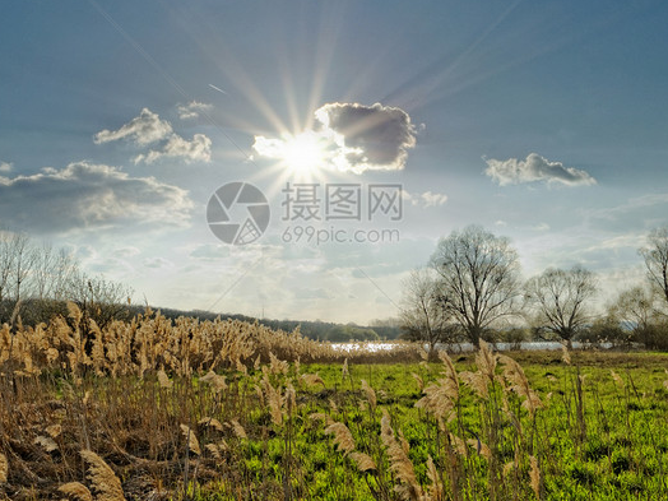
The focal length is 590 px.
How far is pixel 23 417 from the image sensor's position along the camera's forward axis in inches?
332

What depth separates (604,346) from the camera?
60.2m

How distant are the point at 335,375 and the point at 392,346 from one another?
16.6m

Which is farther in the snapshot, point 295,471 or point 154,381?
point 154,381

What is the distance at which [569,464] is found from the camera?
6897 millimetres

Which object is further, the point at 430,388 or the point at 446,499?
the point at 446,499

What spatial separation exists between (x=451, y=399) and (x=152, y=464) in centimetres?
423

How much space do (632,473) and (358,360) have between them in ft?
67.8

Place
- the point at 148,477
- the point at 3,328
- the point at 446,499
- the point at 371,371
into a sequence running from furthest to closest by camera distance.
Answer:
the point at 371,371
the point at 3,328
the point at 148,477
the point at 446,499

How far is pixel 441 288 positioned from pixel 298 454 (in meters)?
53.0

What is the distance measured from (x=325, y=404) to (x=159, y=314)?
3354mm

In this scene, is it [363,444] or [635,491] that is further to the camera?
[363,444]

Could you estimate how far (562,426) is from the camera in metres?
9.20

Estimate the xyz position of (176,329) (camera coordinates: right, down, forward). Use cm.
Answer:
(-277, 138, 1031)

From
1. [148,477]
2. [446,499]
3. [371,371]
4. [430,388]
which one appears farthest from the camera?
[371,371]

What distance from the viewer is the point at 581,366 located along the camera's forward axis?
19.1 m

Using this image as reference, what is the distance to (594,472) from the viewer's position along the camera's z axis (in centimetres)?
668

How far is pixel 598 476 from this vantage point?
6.55 m

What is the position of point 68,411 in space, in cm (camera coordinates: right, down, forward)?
(-383, 231, 848)

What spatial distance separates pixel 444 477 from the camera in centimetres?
589

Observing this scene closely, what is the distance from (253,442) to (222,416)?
0.79 m

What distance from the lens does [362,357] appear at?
2737cm

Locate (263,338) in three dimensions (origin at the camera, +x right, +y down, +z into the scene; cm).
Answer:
(-282, 344, 2340)
